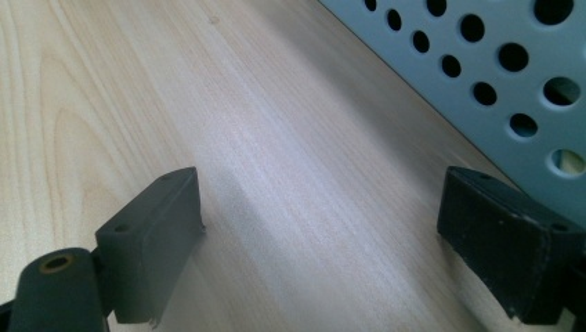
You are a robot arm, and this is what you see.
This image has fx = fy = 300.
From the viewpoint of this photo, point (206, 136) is 11.9 centimetres away.
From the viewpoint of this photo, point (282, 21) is 15.4 centimetres away.
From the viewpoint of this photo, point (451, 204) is 8.2 centimetres away.
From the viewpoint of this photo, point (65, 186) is 10.9 centimetres away.
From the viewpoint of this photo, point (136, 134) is 12.0 centimetres away.
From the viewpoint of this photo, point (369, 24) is 13.0 centimetres away.
